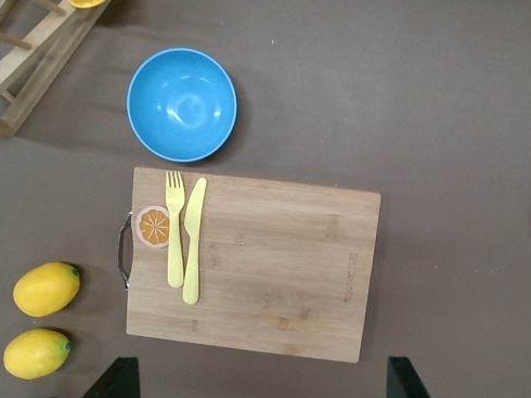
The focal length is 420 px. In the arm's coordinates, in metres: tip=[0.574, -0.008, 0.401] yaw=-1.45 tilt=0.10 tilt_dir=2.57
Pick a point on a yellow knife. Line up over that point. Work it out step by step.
Yellow knife: pixel (194, 208)
Spot straight below the gripper: (302, 204)
Gap right in the picture ≈ -0.142 m
Gap up in the picture ≈ -0.003 m
Picture right, in the arm's axes = (cos(yaw), sin(yaw)) = (cos(-1.45), sin(-1.45)) = (0.121, -0.993)
Picture up, in the arm's axes = (-sin(yaw), cos(yaw)) = (0.993, 0.121)
Move = gap right · picture right + gap up · picture up = -0.142 · (0.121, -0.993) + (-0.003) · (0.993, 0.121) = (-0.020, 0.141) m
Target = tip + move = (0.574, -0.008) + (-0.020, 0.141) = (0.554, 0.133) m
Length of the move = √((-0.020)² + 0.141²) = 0.142 m
Lined up already (within 0.02 m)? 0.142 ≥ 0.02, so no
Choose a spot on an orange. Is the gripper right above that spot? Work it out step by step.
Orange: pixel (153, 218)
Spot straight below the gripper: (302, 204)
Gap right in the picture ≈ -0.199 m
Gap up in the picture ≈ -0.015 m
Picture right, in the arm's axes = (cos(yaw), sin(yaw)) = (cos(-1.45), sin(-1.45)) = (0.121, -0.993)
Picture up, in the arm's axes = (-sin(yaw), cos(yaw)) = (0.993, 0.121)
Move = gap right · picture right + gap up · picture up = -0.199 · (0.121, -0.993) + (-0.015) · (0.993, 0.121) = (-0.039, 0.196) m
Target = tip + move = (0.574, -0.008) + (-0.039, 0.196) = (0.535, 0.188) m
Length of the move = √((-0.039)² + 0.196²) = 0.200 m
Lined up (within 0.02 m)? 0.200 ≥ 0.02, so no
